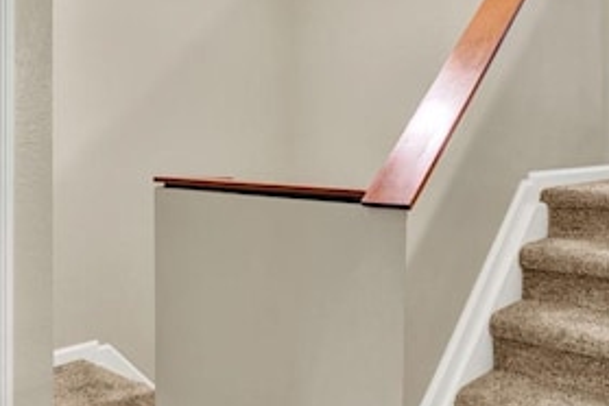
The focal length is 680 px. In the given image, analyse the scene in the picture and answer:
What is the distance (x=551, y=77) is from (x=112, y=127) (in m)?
1.75

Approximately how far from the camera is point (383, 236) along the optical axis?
1.78m

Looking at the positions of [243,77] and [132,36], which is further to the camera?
[243,77]

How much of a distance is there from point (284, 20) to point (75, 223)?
1.83 meters

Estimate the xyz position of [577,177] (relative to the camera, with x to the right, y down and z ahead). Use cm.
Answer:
(100, -11, 283)

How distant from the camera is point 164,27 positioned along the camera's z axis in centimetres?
320

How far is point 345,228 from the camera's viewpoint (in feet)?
6.10

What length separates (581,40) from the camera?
2824 mm

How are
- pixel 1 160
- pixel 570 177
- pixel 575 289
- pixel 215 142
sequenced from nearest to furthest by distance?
pixel 1 160 → pixel 575 289 → pixel 570 177 → pixel 215 142

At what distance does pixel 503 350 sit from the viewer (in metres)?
2.23

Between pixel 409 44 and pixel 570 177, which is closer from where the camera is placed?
pixel 570 177

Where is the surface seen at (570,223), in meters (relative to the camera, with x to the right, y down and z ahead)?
(0.87, 0.06, 2.56)

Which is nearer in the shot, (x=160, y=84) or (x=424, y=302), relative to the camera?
(x=424, y=302)

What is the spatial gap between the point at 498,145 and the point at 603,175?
3.16ft

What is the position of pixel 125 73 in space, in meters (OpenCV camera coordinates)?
(-0.82, -0.60, 3.01)

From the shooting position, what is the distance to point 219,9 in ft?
11.5

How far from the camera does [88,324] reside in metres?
2.91

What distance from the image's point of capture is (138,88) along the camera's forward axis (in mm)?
3079

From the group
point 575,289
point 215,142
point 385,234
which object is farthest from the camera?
point 215,142

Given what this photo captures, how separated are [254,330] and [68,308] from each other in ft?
3.70

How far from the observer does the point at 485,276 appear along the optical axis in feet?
7.39

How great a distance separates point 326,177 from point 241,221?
1892 mm

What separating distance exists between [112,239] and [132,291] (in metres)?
0.27
